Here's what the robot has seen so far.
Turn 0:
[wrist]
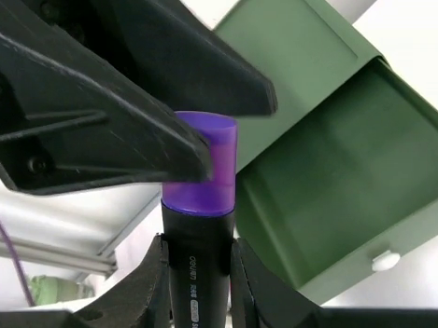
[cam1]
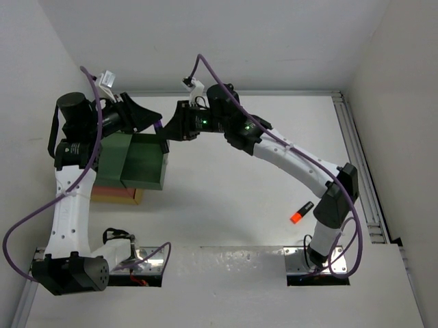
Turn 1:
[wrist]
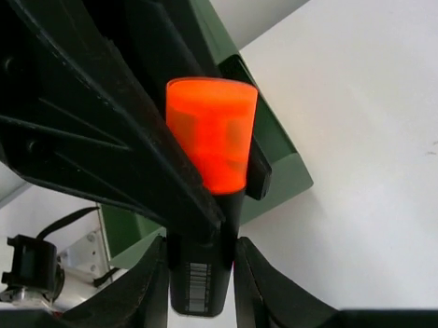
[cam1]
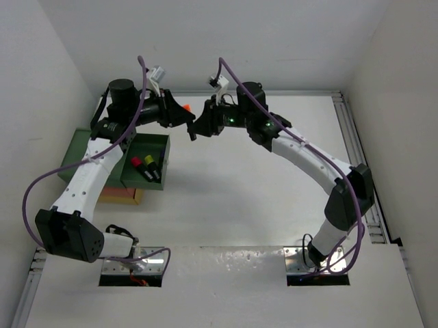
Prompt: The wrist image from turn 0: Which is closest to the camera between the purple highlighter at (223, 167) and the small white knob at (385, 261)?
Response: The purple highlighter.

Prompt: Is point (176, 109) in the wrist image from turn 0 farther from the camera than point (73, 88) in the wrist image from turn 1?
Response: Yes.

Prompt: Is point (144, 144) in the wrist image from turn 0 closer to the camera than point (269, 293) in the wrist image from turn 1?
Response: No.

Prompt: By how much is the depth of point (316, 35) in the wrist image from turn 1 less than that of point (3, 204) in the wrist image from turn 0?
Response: 10.4 centimeters.

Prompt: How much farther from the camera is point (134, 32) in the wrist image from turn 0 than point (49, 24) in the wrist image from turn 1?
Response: 5.8 centimeters.

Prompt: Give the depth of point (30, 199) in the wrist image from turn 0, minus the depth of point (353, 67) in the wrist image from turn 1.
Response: 18.1 centimeters.

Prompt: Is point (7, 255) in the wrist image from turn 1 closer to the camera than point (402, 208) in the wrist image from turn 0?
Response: No.

